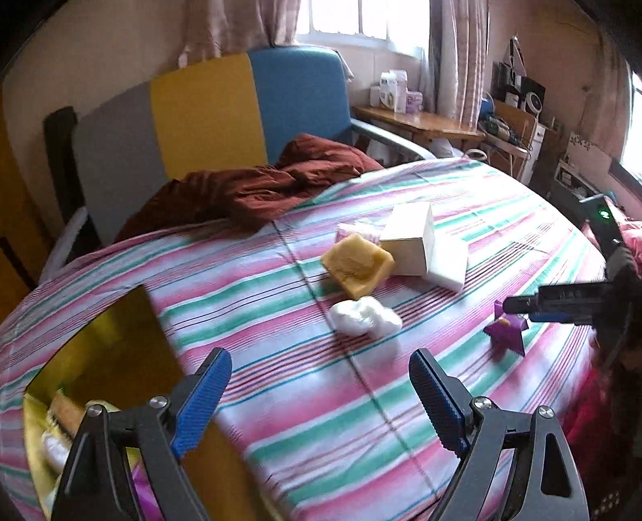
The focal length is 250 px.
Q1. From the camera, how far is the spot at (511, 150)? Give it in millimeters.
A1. 1182 mm.

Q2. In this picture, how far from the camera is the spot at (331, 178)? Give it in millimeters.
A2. 428 mm.

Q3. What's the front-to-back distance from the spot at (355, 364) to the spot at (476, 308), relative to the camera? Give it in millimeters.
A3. 43 mm.

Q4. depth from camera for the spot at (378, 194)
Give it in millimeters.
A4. 445 mm.

